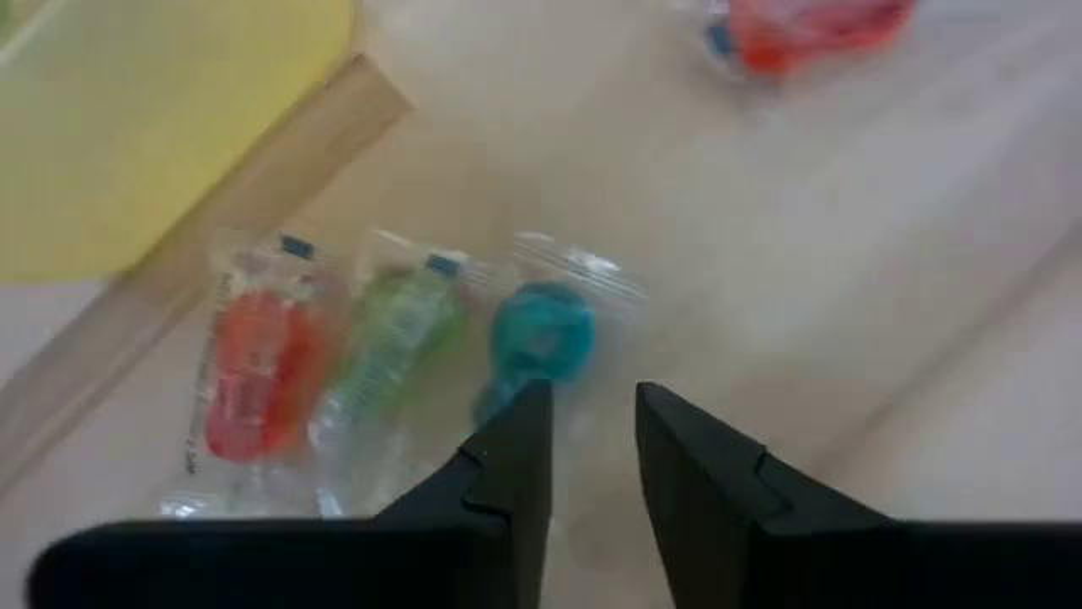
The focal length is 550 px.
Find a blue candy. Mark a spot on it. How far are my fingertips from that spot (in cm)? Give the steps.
Where the fingertips would meet: at (596, 405), depth ≈ 11.0 cm
Blue candy: at (541, 334), depth ≈ 13.9 cm
Ahead = object depth − fingertip depth = 13.9 − 11.0 = 2.9 cm
Right of the fingertips ≈ -1.1 cm
Down from the fingertips ≈ -1.3 cm
Distance = √(ahead² + right² + down²) = √(2.9² + (-1.1)² + (-1.3)²) = 3.4 cm
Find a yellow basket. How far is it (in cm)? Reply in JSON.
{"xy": [153, 119], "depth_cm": 11.7}
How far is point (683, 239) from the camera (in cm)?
14.3
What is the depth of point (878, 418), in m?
0.139
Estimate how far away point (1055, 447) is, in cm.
13.6
